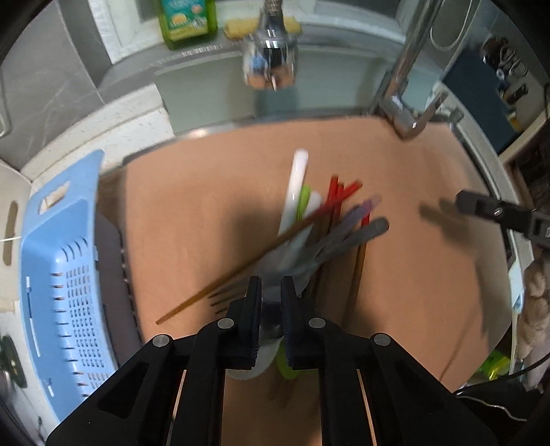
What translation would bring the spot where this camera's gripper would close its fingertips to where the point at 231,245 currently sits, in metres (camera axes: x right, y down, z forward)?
(-0.033, -0.019, 0.047)

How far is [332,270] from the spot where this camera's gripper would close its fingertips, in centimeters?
6.8

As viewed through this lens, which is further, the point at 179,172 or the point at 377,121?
the point at 377,121

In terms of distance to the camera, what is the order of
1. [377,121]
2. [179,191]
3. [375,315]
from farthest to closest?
1. [377,121]
2. [179,191]
3. [375,315]

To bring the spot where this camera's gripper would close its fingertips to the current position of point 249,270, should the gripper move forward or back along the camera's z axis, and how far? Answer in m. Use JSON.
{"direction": "forward", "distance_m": 0.042}

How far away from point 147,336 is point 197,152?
7.60 inches

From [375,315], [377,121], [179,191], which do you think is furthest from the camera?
[377,121]

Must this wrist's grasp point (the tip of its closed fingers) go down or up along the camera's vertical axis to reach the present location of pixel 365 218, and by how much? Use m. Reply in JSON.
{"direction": "up", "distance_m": 0.043}

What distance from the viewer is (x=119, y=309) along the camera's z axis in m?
0.15

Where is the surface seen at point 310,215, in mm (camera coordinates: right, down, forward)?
(35, -10, 183)

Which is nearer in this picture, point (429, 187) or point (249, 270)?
point (249, 270)

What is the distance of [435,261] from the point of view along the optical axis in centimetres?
17.6

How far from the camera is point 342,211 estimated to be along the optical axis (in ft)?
0.62

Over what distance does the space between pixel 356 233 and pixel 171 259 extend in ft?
0.55

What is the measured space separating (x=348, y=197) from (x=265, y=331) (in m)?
0.14

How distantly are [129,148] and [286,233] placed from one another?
256 millimetres

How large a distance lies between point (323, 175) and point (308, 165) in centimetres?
1.8

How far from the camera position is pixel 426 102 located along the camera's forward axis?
0.859 feet

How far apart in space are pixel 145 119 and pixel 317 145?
0.866 ft

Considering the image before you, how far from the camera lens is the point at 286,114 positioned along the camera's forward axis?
0.25m

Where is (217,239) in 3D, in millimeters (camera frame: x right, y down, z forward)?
(-46, 11, 179)

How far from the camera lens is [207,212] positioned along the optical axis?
18.6 centimetres

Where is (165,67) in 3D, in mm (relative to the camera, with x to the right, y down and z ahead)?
(-145, -219, 200)

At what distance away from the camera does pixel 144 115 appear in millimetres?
258

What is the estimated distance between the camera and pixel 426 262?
17.5cm

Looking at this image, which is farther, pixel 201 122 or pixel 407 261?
pixel 201 122

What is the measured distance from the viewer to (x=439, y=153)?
0.23 metres
